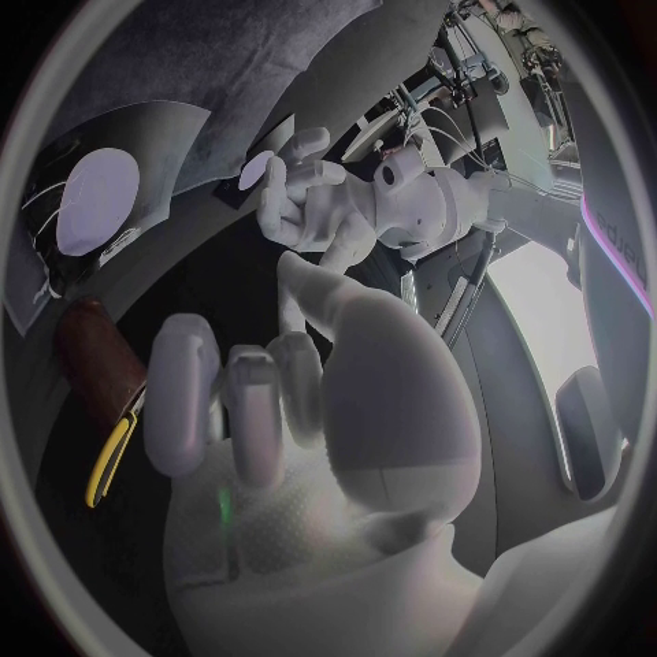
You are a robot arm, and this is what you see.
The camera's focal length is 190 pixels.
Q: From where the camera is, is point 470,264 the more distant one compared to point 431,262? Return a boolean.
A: False
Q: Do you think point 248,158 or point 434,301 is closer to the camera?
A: Point 248,158.
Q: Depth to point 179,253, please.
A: Roughly 0.26 m.
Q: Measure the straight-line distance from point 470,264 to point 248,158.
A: Roughly 2.54 m.
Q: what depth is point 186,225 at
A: Roughly 0.22 m.
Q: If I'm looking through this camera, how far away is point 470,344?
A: Roughly 1.41 m.
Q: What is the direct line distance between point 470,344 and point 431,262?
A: Roughly 1.38 m.
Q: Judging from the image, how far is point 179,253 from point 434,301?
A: Roughly 2.43 m.
